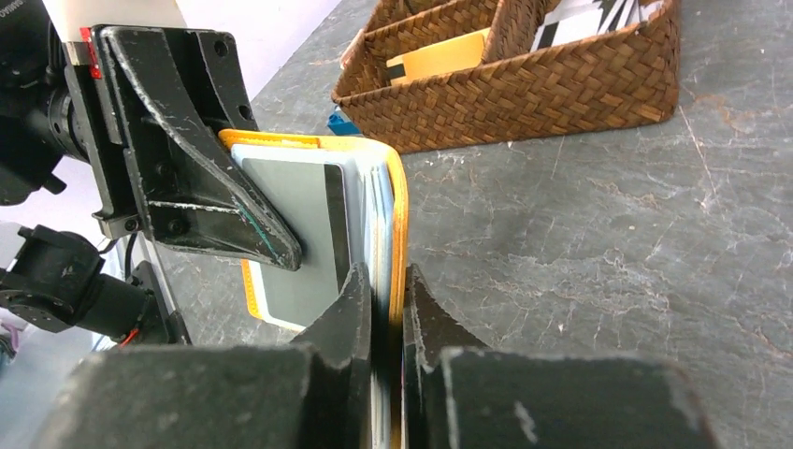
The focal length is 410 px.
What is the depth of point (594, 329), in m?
0.23
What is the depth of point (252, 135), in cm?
18.0
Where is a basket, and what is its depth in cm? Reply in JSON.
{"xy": [590, 84], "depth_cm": 26.0}
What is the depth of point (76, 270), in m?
0.41
